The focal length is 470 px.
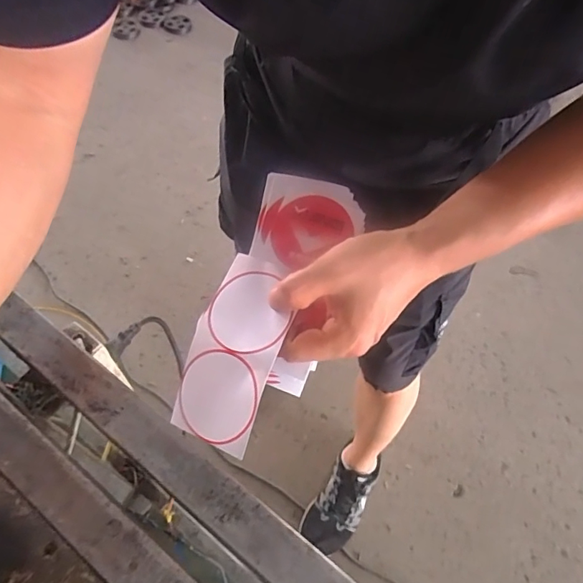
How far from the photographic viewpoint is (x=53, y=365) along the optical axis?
0.385 m

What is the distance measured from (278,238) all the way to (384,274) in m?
0.099

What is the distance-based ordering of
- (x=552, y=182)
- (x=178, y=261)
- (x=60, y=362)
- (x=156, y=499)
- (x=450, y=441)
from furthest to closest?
(x=178, y=261), (x=450, y=441), (x=156, y=499), (x=60, y=362), (x=552, y=182)

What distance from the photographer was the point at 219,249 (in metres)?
1.509

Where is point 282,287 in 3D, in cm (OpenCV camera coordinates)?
(-0.6, -0.3, 32.9)

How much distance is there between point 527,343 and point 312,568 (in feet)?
4.176

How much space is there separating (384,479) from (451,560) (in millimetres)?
220

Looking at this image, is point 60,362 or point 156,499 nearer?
point 60,362

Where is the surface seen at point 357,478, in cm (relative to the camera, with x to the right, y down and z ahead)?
(14.5, 40.7, 102.9)

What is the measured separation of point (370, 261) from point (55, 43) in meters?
0.238

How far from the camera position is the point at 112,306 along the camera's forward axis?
1.362m

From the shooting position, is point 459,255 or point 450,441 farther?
point 450,441

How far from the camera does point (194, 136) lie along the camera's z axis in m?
1.815

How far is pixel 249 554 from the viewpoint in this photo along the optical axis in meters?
0.325

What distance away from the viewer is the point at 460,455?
3.917 feet

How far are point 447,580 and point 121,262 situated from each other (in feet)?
3.936

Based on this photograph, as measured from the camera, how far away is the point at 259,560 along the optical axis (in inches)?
12.70

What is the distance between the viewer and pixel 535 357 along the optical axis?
136.7 cm

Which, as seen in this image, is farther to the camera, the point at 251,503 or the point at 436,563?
the point at 436,563

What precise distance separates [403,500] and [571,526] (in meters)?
0.384

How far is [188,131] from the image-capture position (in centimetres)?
181.7

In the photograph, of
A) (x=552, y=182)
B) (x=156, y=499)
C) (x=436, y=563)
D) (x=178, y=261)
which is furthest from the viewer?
(x=178, y=261)

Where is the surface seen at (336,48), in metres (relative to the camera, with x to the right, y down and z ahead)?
(0.030, -0.163, 0.317)
